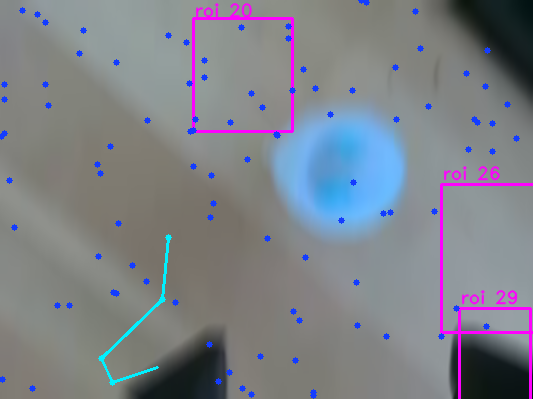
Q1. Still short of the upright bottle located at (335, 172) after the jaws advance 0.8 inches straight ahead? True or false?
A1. true

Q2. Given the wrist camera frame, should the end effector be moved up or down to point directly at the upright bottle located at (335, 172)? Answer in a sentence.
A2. In my own camera frame, to point at the upright bottle located at (335, 172) I have to go up.

